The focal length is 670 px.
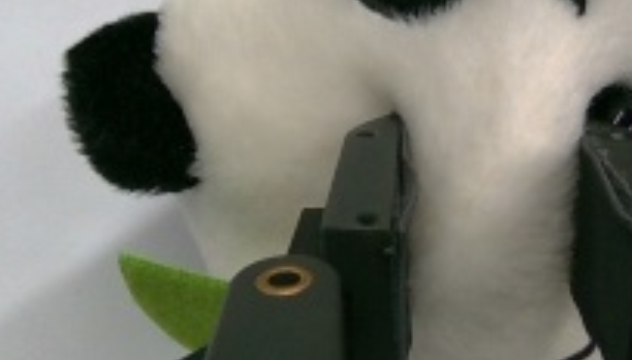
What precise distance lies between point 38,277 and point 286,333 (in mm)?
114

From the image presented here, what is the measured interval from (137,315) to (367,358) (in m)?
0.093

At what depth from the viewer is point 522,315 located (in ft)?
0.320

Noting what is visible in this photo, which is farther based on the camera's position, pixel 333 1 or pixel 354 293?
pixel 333 1

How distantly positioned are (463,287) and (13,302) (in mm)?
105

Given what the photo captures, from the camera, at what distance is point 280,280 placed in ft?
0.244

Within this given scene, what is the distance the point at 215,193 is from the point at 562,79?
0.203 feet

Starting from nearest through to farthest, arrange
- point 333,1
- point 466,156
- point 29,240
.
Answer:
point 466,156 → point 333,1 → point 29,240

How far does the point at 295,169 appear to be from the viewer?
111 millimetres

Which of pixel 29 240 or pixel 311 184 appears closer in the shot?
pixel 311 184

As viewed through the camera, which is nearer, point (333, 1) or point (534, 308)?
point (534, 308)

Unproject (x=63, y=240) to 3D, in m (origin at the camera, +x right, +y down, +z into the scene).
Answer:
(-0.057, 0.014, 0.168)

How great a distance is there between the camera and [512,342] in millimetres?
99

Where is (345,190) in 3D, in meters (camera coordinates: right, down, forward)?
(0.004, 0.001, 0.084)

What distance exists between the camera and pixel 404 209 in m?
0.086

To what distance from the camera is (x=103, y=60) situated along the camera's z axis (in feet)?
0.380

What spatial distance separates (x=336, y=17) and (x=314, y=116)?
2.1 cm

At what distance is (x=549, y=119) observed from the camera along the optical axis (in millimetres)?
93

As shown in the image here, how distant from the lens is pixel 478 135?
98 mm

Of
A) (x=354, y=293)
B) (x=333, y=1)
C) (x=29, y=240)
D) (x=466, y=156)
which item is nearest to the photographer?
(x=354, y=293)

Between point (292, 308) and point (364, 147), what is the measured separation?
0.107 feet

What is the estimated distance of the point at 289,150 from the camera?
0.110 meters

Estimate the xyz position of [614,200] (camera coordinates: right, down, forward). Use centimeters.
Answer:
(3.7, 0.3, 7.8)
